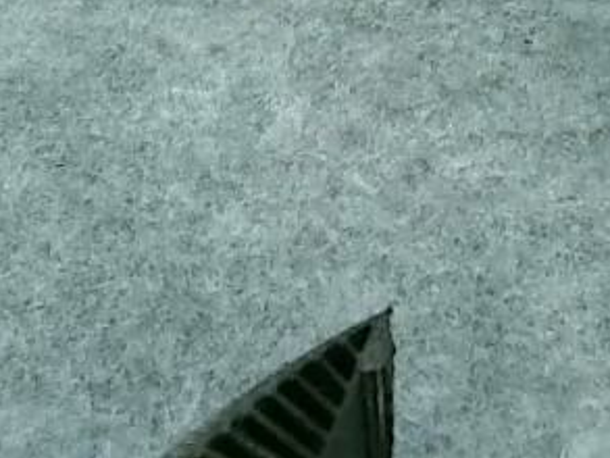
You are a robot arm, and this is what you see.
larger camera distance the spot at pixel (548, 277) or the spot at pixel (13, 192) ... spot at pixel (13, 192)
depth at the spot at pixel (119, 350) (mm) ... 187
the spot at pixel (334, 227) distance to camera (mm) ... 181
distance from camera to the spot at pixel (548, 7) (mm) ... 183
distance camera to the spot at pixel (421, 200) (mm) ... 177
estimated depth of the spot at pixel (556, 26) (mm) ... 181
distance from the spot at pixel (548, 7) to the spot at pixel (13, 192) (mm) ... 118
